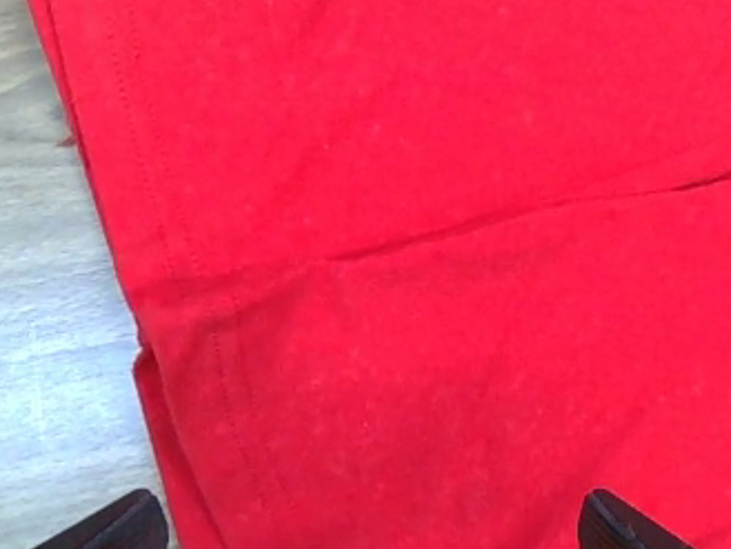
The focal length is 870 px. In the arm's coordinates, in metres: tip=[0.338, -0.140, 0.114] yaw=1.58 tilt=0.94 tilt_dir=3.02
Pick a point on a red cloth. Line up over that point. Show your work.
Red cloth: pixel (527, 181)
Spot straight below the gripper: (323, 486)
Offset right in the picture ~ 0.059 m
Offset up in the picture ~ 0.088 m
Picture right, in the arm's axes = (cos(yaw), sin(yaw)) = (cos(1.58), sin(1.58)) = (-0.009, 1.000)
Picture up, in the arm's axes = (-sin(yaw), cos(yaw)) = (-1.000, -0.009)
Move = offset right * picture right + offset up * picture up = 0.059 * (-0.009, 1.000) + 0.088 * (-1.000, -0.009) = (-0.089, 0.058) m
New position = tip + move = (0.338, -0.140) + (-0.089, 0.058) = (0.249, -0.082) m
Distance to move = sqrt((-0.089)**2 + 0.058**2) = 0.106 m
Lined up before moving (within 0.02 m)? 0.106 >= 0.02, so no
